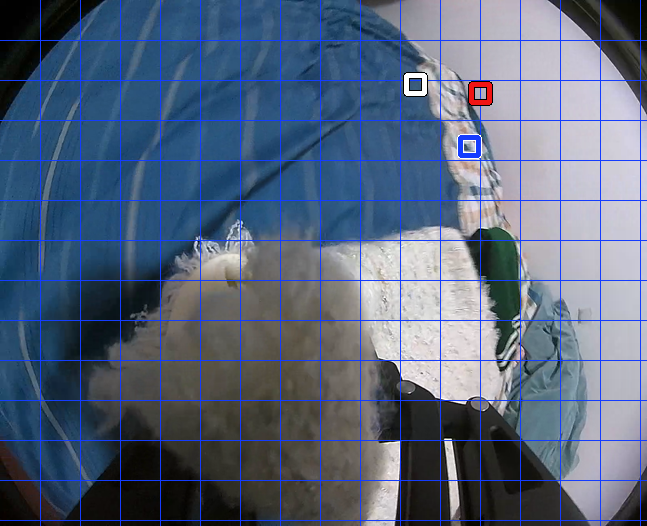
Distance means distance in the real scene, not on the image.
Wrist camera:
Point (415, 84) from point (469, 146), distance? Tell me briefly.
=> Approximately 34.4 centimetres.
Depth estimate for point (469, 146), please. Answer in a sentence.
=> That's 60.9 centimetres.
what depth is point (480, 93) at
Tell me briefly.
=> Maybe 78.7 centimetres.
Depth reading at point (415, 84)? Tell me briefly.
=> Approximately 38.6 centimetres.
